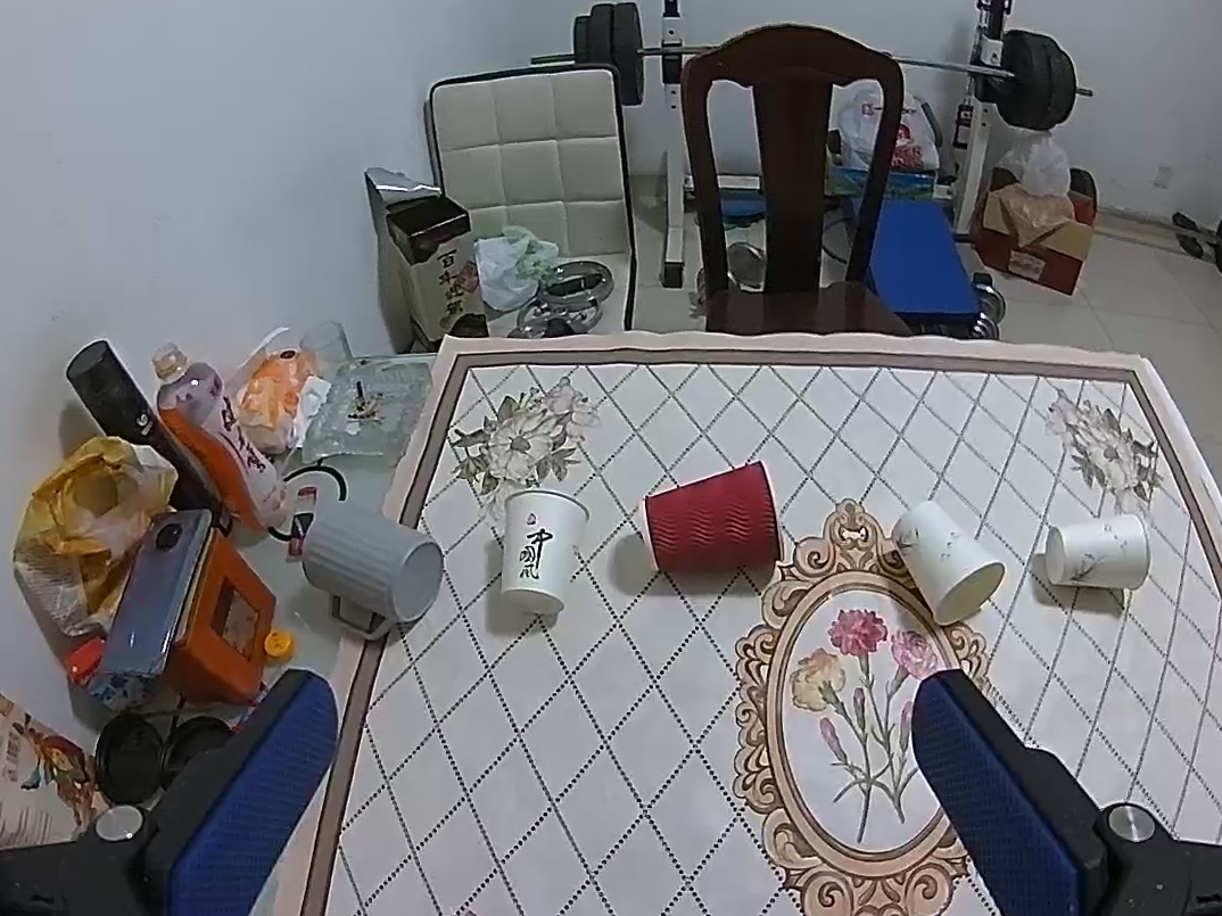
(1) Set the gripper width for the red ribbed cup: how wide is it (cm)?
Solution: Somewhere near 10.4 cm.
(2) What is the depth value of the grey mug (cm)?
Solution: Looks like 54.0 cm.
(3) What's the depth to the red ribbed cup (cm)?
Solution: It's about 55.2 cm away.
